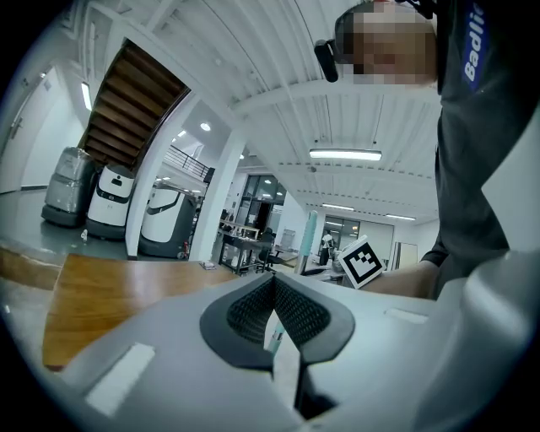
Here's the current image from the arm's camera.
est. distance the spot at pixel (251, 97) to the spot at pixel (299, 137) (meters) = 1.04
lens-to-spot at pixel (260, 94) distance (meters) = 1.37
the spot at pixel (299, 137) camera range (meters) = 2.04
